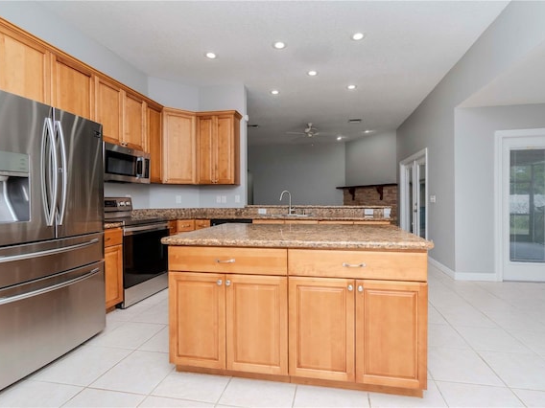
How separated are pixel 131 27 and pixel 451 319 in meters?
4.14

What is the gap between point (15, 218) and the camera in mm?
1775

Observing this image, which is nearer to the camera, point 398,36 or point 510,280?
point 398,36

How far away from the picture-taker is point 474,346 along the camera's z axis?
83.3 inches

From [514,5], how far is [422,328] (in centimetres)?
287

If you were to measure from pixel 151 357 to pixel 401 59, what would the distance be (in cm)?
403

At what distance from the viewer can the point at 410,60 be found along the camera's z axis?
362cm

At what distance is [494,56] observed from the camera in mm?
2828

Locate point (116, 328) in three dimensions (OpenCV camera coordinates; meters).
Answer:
(-1.31, 1.05, 2.52)

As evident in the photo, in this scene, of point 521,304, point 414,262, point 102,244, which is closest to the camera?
point 414,262

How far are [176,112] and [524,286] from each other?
16.7 feet

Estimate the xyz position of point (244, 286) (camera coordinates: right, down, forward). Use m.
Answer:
(-0.16, 0.47, 1.67)

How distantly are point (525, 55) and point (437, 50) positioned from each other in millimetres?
1107

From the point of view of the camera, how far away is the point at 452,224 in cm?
395

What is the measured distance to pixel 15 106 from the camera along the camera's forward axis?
1.74 m

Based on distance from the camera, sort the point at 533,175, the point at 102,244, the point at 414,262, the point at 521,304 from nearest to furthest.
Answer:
the point at 414,262, the point at 102,244, the point at 521,304, the point at 533,175

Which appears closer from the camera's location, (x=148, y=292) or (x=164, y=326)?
(x=164, y=326)

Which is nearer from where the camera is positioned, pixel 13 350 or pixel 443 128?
pixel 13 350

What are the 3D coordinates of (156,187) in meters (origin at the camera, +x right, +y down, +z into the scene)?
(-1.66, -0.24, 4.31)

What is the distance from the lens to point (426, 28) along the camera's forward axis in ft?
9.61

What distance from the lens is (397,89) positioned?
4549mm

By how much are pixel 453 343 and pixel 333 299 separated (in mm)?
1299

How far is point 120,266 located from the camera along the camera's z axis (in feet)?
9.59
